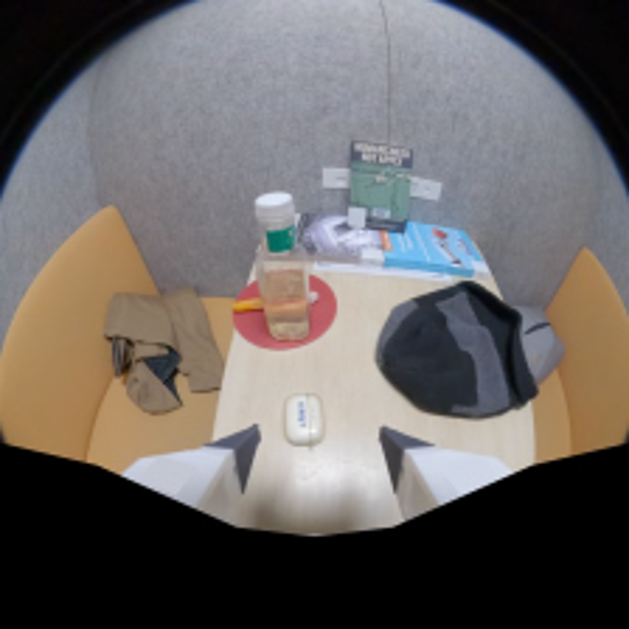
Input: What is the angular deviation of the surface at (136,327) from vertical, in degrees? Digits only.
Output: 71
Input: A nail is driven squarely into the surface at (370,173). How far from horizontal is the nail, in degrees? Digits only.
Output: 19
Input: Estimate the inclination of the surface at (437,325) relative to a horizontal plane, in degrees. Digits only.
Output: 31
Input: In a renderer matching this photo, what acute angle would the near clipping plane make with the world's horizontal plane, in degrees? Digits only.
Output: 42
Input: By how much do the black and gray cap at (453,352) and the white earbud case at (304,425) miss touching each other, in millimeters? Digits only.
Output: 91
